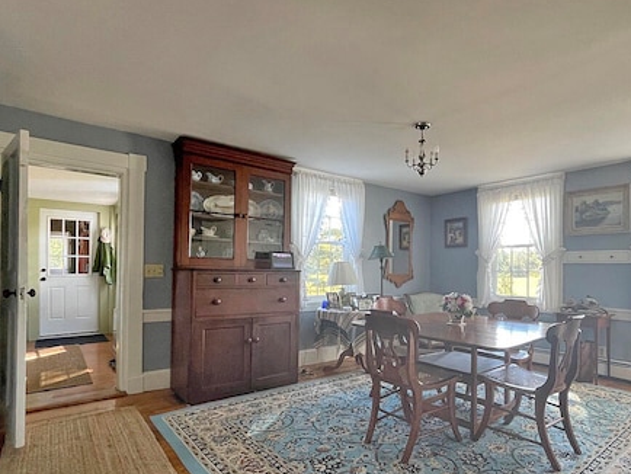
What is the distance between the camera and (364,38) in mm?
2043

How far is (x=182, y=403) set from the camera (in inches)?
127

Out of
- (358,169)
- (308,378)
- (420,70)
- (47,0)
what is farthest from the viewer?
(358,169)

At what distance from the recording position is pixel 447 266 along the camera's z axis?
569cm

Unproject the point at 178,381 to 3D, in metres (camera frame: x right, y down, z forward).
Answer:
(-1.20, 1.29, 3.42)

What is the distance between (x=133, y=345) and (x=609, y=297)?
15.8 ft

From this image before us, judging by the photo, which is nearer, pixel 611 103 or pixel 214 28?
pixel 214 28

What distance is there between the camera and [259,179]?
13.5 feet

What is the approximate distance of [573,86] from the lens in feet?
7.94

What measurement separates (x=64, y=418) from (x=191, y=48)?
272cm

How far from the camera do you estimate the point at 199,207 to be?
3.76 meters

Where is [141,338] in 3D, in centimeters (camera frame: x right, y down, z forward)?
(-155, 93, 355)

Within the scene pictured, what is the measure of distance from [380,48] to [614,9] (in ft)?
3.41

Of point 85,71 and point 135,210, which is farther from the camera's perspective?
point 135,210

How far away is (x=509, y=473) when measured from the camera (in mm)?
1996

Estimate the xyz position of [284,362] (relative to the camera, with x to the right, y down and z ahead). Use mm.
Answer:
(-289, 1229, 3697)

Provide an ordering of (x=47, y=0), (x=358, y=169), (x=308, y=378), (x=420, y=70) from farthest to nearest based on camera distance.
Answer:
(x=358, y=169), (x=308, y=378), (x=420, y=70), (x=47, y=0)

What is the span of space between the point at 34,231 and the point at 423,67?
20.9 feet

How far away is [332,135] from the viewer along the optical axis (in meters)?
3.50

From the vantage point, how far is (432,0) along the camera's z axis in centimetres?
174

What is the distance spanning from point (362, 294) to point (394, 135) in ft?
7.21

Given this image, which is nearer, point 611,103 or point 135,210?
point 611,103

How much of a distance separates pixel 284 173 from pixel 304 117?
1.18 meters
